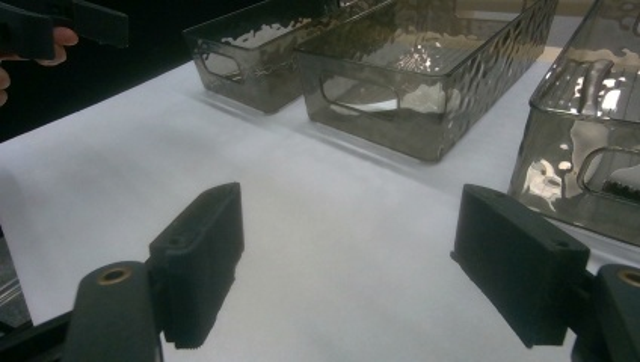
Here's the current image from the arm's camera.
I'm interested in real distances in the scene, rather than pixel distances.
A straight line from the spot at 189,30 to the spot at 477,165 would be 37.1 cm long.
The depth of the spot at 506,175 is 24.8 cm.
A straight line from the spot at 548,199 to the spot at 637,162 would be 4.8 cm long.
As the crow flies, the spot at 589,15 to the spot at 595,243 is 19.4 cm.
